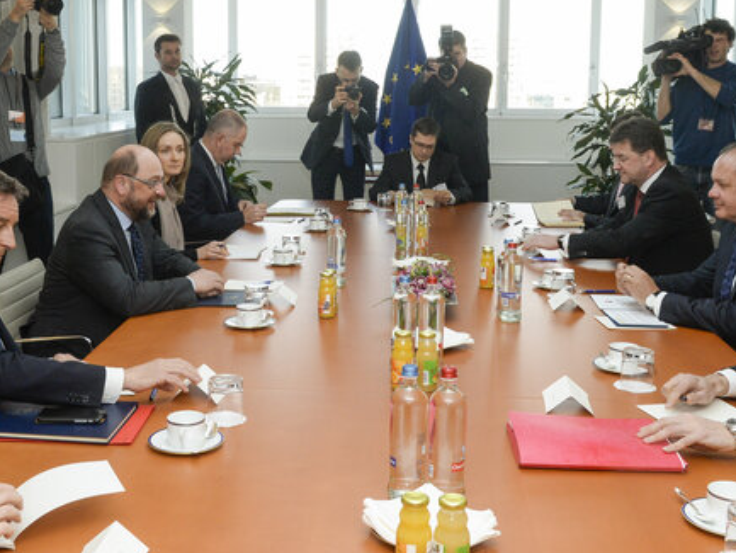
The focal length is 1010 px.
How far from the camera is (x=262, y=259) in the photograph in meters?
4.48

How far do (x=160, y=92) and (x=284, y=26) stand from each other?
9.85 ft

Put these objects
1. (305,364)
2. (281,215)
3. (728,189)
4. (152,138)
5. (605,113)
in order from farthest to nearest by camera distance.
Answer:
(605,113), (281,215), (152,138), (728,189), (305,364)

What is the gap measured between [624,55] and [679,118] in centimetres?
379

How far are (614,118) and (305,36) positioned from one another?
3526mm

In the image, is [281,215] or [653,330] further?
[281,215]

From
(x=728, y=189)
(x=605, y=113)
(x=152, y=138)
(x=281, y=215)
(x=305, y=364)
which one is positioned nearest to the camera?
(x=305, y=364)

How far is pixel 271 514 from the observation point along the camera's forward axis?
1820 mm

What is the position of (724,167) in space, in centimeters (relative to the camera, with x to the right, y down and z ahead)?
(120, -37, 338)

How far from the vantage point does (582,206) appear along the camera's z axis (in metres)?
6.11

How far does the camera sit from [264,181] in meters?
10.3

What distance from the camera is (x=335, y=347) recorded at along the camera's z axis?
9.72 feet

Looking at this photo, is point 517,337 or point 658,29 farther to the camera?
point 658,29

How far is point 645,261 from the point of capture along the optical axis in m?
4.52

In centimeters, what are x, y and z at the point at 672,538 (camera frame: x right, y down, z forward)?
(52, 45, 175)

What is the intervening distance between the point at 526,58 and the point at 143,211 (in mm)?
7349

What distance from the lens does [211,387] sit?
8.05 ft

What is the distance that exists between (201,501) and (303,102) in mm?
9036

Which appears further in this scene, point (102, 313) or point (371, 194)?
point (371, 194)

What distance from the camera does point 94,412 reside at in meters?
2.31

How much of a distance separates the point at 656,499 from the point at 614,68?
29.3 ft

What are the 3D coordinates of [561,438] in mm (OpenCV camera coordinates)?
(416, 346, 2174)

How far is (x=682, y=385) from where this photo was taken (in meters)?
2.39
